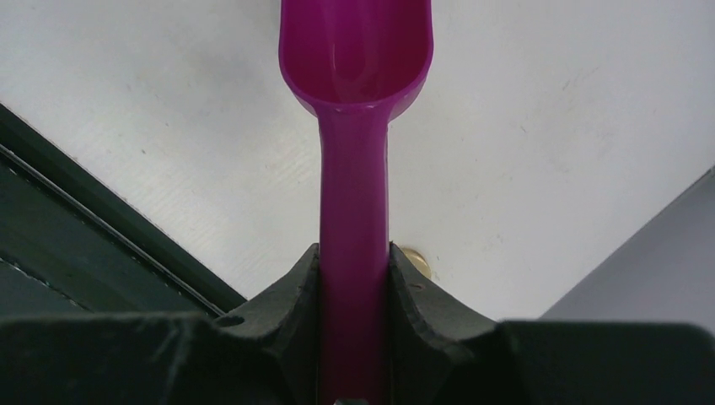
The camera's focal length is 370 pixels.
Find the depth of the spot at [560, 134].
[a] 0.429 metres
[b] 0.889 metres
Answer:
[a]
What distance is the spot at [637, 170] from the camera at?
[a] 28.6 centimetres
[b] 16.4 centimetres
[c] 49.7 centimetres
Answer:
[c]
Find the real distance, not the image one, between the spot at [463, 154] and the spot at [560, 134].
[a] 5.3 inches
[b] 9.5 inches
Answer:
[a]
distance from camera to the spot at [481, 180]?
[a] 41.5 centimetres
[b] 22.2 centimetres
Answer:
[a]
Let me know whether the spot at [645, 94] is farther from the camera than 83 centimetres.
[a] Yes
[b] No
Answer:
[b]
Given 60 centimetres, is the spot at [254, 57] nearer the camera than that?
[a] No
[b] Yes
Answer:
[b]
